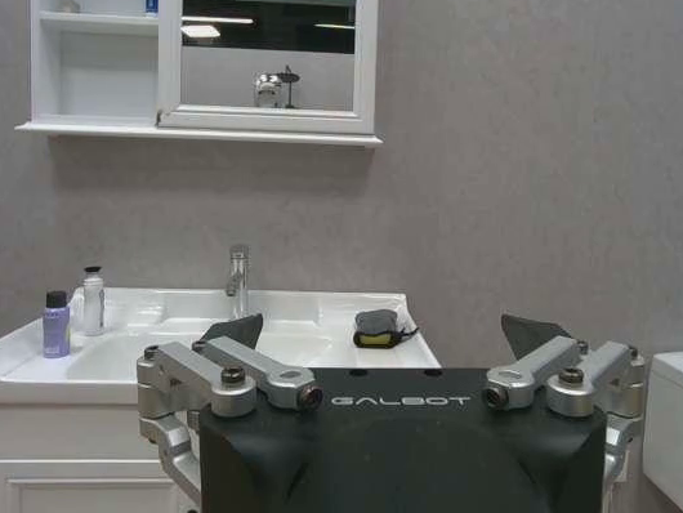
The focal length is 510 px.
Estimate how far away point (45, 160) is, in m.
1.21
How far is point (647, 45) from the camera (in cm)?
129.3
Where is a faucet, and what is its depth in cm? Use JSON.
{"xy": [240, 253], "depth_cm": 116.1}
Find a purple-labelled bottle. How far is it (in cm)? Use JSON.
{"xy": [57, 313], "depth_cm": 94.1}
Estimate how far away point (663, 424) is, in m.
1.28
